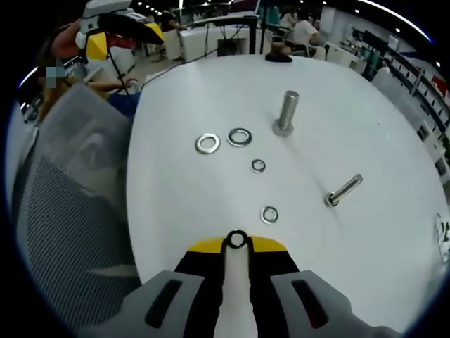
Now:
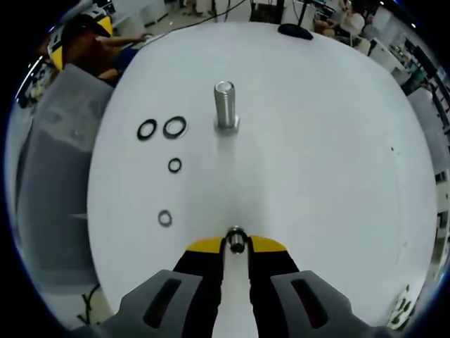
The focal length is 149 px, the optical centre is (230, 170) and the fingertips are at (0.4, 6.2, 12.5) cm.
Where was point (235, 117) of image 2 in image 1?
[293, 120]
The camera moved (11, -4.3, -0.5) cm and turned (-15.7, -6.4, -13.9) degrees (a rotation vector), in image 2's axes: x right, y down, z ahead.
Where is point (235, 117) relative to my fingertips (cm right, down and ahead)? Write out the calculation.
Match in image 1: (293, 120)
Lens distortion: too large to triangulate
Depth by eye ≈ 15.5 cm
Right of the camera ≈ 0.5 cm
Down from the camera ≈ -5.7 cm
Offset = (right, down, depth) - fingertips = (0.5, -5.7, 15.5) - (0.4, 6.2, 12.5) = (0.1, -11.9, 3.0) cm
Would the fingertips close on that exact spot? no
